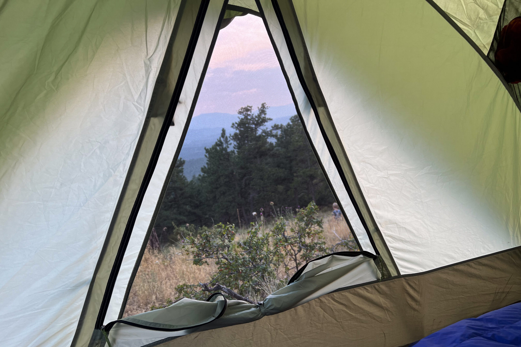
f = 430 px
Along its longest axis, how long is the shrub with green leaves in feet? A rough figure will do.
about 5ft
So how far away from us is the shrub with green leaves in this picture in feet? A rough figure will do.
about 13ft
